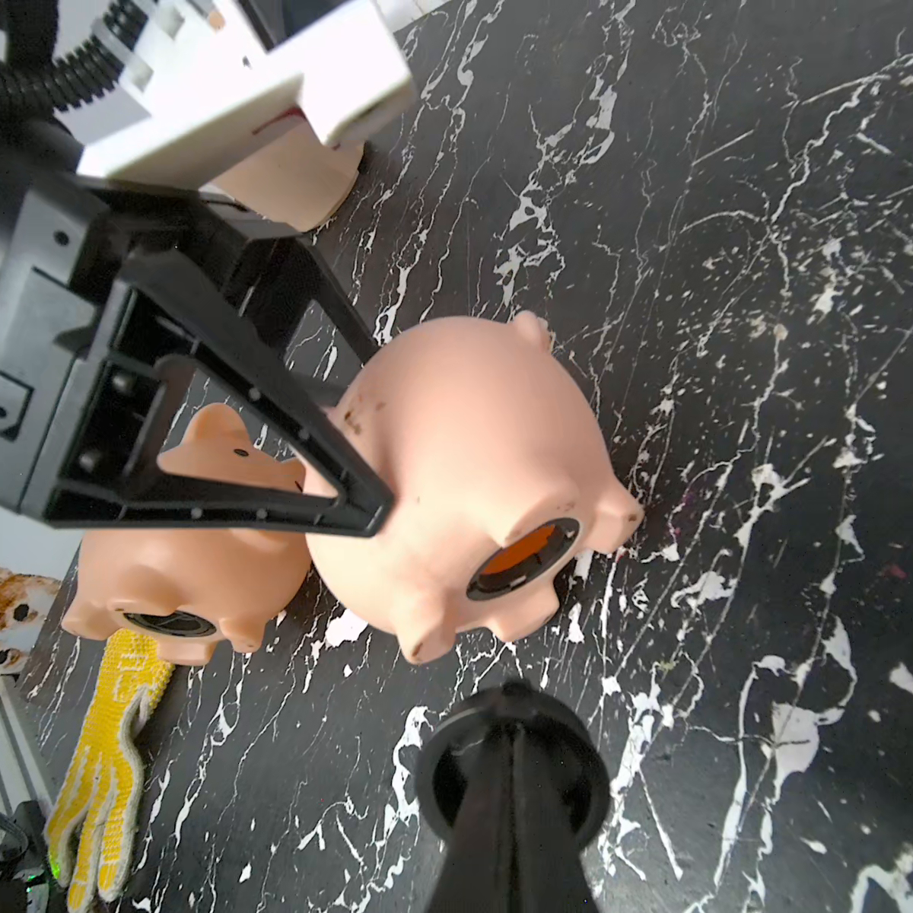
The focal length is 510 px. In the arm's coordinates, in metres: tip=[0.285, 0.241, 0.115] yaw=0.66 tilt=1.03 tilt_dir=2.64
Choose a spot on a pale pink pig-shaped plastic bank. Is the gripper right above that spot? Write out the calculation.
Pale pink pig-shaped plastic bank: pixel (464, 473)
Where the gripper would land: (520, 754)
Offset right in the picture ≈ -0.024 m
Offset up in the picture ≈ 0.063 m
Picture right, in the arm's axes = (cos(yaw), sin(yaw)) = (cos(0.66), sin(0.66)) = (0.790, 0.613)
Picture up, in the arm's axes = (-sin(yaw), cos(yaw)) = (-0.613, 0.790)
Move = offset right × picture right + offset up × picture up = -0.024 × (0.790, 0.613) + 0.063 × (-0.613, 0.790) = (-0.058, 0.035) m
New position = tip + move = (0.285, 0.241) + (-0.058, 0.035) = (0.227, 0.276) m
Distance to move = √((-0.058)² + 0.035²) = 0.068 m
Lined up (within 0.02 m)? 0.068 ≥ 0.02, so no
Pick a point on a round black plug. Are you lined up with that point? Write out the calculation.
Round black plug: pixel (591, 768)
Where the gripper would land: (520, 754)
Offset right in the picture ≈ 0.017 m
Offset up in the picture ≈ -0.001 m
Picture right, in the arm's axes = (cos(yaw), sin(yaw)) = (cos(0.66), sin(0.66)) = (0.790, 0.613)
Picture up, in the arm's axes = (-sin(yaw), cos(yaw)) = (-0.613, 0.790)
Move = offset right × picture right + offset up × picture up = 0.017 × (0.790, 0.613) + (-0.001) × (-0.613, 0.790) = (0.014, 0.010) m
New position = tip + move = (0.285, 0.241) + (0.014, 0.010) = (0.299, 0.251) m
Distance to move = √(0.014² + 0.010²) = 0.017 m
Lined up (within 0.02 m)? 0.017 < 0.02, so yes
